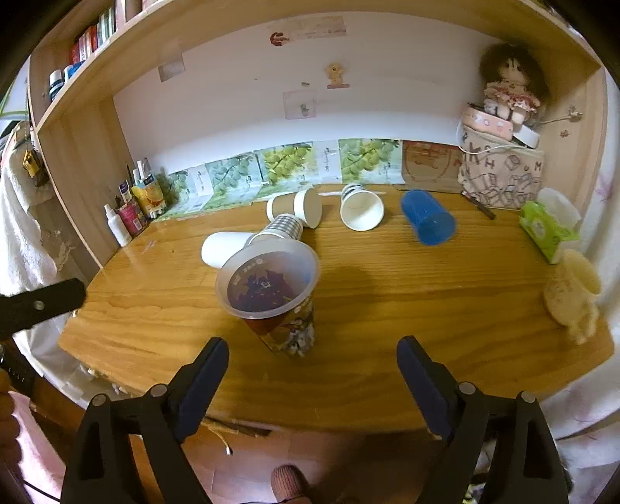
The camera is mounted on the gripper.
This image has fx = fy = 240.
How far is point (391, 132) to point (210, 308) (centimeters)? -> 53 cm
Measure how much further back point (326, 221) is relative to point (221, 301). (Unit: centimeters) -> 25 cm
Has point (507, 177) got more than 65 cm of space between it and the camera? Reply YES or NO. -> NO
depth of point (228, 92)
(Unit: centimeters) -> 42 cm
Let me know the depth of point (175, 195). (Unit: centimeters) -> 63 cm
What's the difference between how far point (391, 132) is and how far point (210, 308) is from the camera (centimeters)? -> 15 cm
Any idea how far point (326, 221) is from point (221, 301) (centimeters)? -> 30 cm
